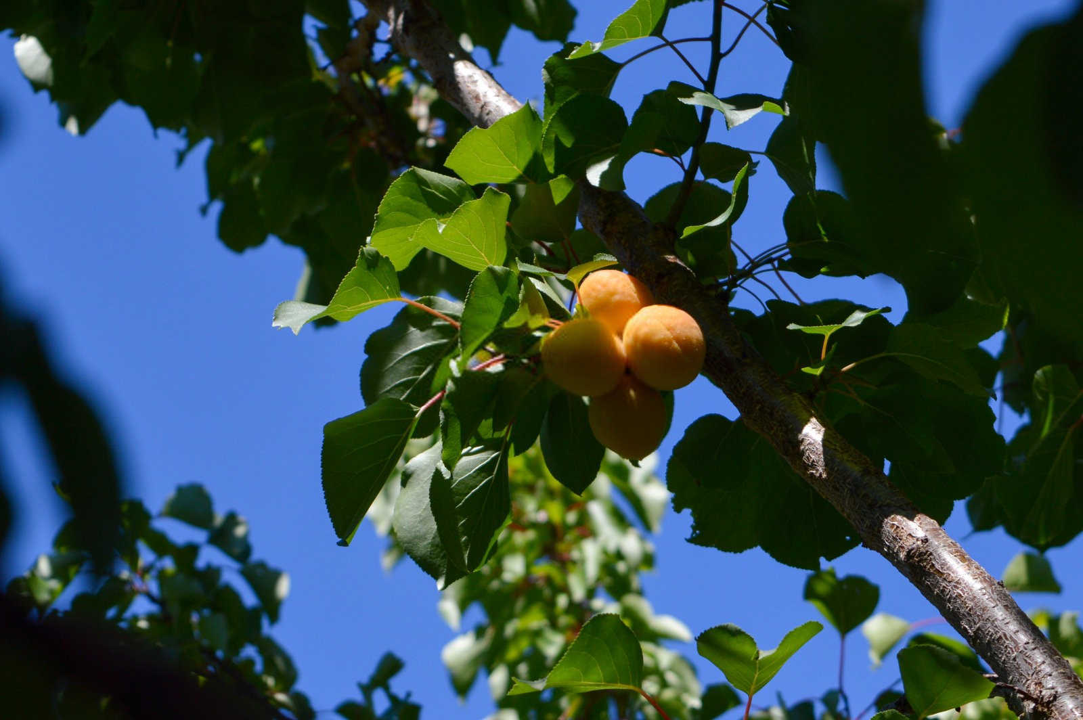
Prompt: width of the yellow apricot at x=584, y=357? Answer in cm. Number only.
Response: 4.3

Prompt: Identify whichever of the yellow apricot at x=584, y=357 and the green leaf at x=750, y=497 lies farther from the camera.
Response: green leaf

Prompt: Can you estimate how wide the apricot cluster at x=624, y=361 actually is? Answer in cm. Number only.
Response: 8.0

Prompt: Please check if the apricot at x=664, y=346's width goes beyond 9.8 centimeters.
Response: Nope

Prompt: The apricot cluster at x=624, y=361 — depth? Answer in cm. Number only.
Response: 63.2

